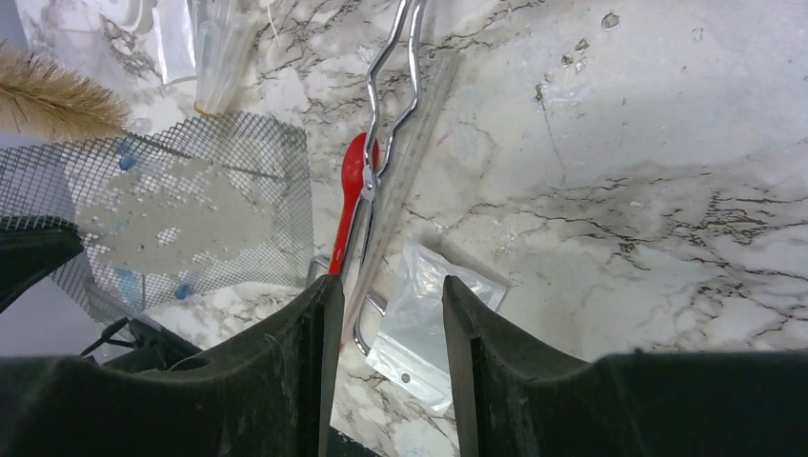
Query: Straight-line distance, gripper fingertips to the tan bristle brush in centimetres? Digits only.
Result: 12
Query: I need the distance from the fingertips to the red plastic spoon. In centimetres, please. Digits only.
Result: 10
